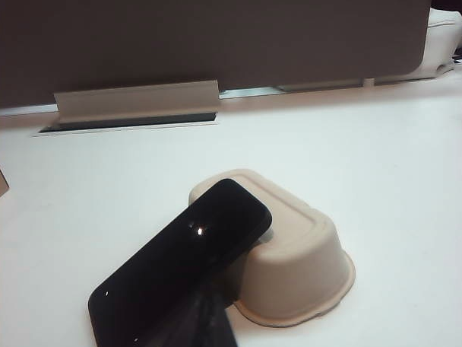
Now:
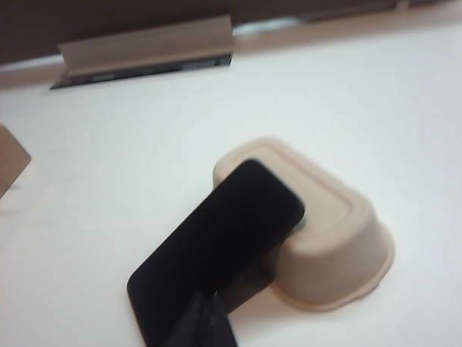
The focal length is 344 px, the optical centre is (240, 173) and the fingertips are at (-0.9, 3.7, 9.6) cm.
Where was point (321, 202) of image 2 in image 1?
[287, 219]
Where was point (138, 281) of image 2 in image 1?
[102, 295]
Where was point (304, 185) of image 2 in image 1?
[273, 206]
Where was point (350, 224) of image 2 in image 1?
[313, 236]
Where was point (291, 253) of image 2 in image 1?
[256, 261]
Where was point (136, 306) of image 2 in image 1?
[96, 322]
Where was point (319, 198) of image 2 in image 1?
[286, 217]
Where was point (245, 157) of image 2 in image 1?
[221, 179]
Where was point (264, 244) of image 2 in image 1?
[232, 250]
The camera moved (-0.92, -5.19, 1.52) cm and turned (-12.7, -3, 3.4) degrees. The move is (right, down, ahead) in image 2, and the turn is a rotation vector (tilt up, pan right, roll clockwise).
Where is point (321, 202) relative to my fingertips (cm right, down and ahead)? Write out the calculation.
Same point in image 1: (287, 219)
Lens distortion: small
Corrected for the turn = (287, 219) rotated by (12.7, 3, -3.4) degrees = (306, 139)
Shift in y = 139 - 202 = -63 px
Pixels from centre = 139 - 173 = -34 px
Depth = (focal length * move down - pixels from centre * move ahead) / shift = (344 * (-5.19) - (-34) * 1.52) / (-63) = (-1785.36 - (-51.68)) / (-63) = -1733.68 / (-63) = 27.5 cm
Right of the camera ≈ 6.4 cm
Down from the camera ≈ 2.2 cm
Offset = (right, down, depth) - fingertips = (6.4, 2.2, 27.5) - (-0.9, 3.7, 9.6) = (7.3, -1.5, 17.9) cm
Between the fingers? no
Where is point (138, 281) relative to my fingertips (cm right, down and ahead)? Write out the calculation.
Same point in image 1: (102, 295)
Lens distortion: small
Corrected for the turn = (102, 295) rotated by (12.7, 3, -3.4) degrees = (134, 220)
Shift in y = 220 - 281 = -61 px
Pixels from centre = 220 - 173 = 47 px
Depth = (focal length * move down - pixels from centre * move ahead) / shift = (344 * (-5.19) - 47 * 1.52) / (-61) = (-1785.36 - 71.44) / (-61) = -1856.8 / (-61) = 30.4 cm
Right of the camera = (x - centre x) * depth / focal length = (138 - 240) * 30.4 / 344 = -9.0 cm
Down from the camera = (y - centre y) * depth / focal length = (281 - 173) * 30.4 / 344 = 9.5 cm
Offset = (right, down, depth) - fingertips = (-9.0, 9.5, 30.4) - (-0.9, 3.7, 9.6) = (-8.1, 5.8, 20.8) cm
Between the fingers? no
